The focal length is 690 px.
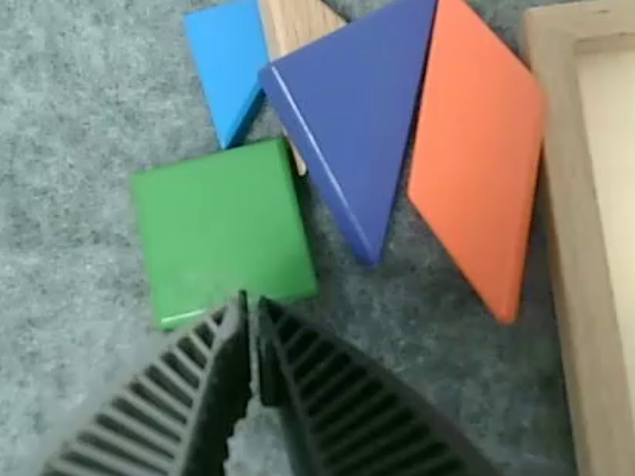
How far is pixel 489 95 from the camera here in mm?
146

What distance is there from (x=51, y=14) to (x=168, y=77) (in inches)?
1.40

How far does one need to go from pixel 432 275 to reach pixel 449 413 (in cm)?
2.9

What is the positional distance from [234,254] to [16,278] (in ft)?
0.186

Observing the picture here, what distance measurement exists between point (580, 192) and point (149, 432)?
9.7 centimetres

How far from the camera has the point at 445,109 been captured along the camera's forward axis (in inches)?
5.78

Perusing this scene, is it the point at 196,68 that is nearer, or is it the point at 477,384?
the point at 477,384

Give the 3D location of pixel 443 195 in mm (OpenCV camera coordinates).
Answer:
(26, -9, 143)

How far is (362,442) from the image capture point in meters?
0.090

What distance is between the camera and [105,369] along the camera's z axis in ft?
0.504

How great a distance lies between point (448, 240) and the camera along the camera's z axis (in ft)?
0.464

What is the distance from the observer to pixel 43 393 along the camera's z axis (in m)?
0.154

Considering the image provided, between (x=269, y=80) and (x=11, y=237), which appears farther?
(x=11, y=237)

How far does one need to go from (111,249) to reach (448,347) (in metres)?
0.079

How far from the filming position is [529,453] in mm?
141

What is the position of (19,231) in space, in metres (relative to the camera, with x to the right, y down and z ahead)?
(-0.070, -0.002, 0.163)

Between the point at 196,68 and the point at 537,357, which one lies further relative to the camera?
the point at 196,68

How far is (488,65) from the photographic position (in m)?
0.148

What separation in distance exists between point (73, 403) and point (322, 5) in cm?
10.3

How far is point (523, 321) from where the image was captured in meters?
0.146

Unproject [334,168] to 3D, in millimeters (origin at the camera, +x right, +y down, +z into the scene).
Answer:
(3, -14, 140)
